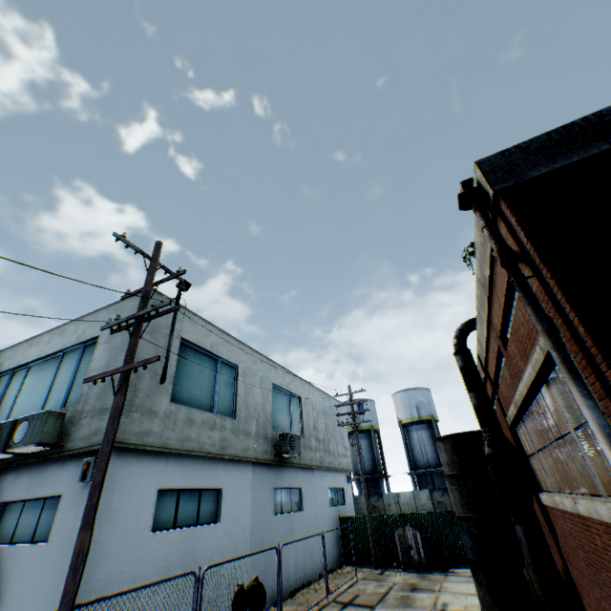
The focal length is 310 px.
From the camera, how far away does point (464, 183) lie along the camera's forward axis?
14.6 ft

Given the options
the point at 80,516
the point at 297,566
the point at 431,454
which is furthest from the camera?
the point at 431,454

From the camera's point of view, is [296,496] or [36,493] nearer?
[36,493]

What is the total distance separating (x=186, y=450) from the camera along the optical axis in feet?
32.9

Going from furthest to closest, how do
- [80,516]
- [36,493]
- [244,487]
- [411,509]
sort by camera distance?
1. [411,509]
2. [244,487]
3. [36,493]
4. [80,516]

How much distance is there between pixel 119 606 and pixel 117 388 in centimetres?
539

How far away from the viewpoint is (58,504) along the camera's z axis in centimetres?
829

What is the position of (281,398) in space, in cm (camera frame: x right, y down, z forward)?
(-136, 519, 1703)

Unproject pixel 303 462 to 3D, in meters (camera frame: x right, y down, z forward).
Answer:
(-0.13, 8.60, 16.73)

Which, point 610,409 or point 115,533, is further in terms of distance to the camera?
point 115,533

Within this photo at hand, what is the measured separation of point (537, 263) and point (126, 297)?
30.1ft

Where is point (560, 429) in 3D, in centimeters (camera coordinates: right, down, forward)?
(399, 193, 477)

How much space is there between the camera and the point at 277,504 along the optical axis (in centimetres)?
1409

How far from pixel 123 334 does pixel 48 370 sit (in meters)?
4.33

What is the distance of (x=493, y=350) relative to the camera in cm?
770

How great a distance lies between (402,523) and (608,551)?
53.7 feet

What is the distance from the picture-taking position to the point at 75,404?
32.3 feet

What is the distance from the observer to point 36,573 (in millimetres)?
7344

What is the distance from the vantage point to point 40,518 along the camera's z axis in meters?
8.34

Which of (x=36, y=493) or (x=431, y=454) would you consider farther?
(x=431, y=454)

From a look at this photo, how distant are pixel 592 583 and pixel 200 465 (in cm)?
1014

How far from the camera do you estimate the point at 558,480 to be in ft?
19.4

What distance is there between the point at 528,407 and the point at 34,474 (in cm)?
1329
